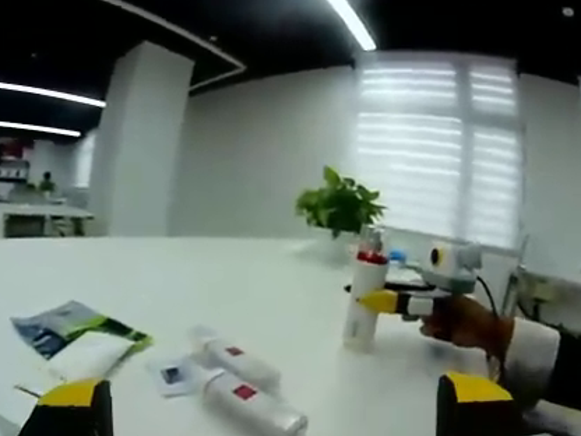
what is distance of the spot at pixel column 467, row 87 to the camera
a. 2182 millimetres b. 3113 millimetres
a.
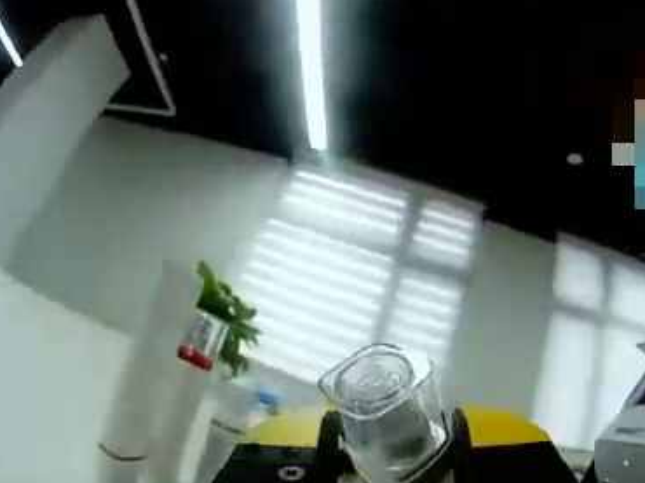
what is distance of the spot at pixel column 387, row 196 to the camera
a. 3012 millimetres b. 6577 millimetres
a.
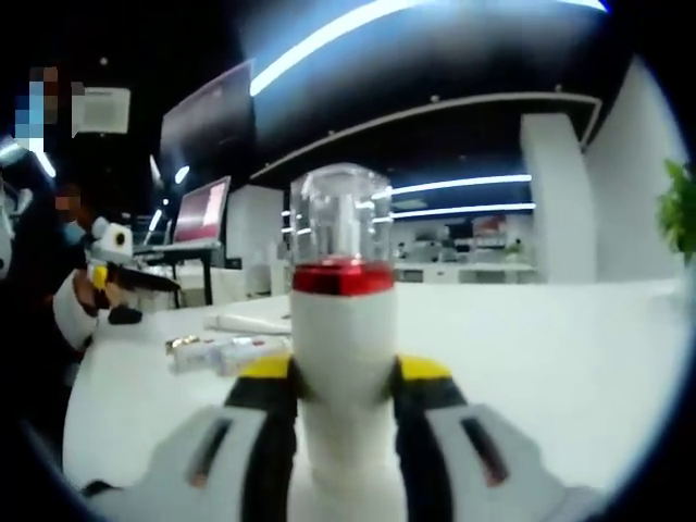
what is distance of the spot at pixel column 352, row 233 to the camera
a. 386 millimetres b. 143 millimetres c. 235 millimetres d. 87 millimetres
d.
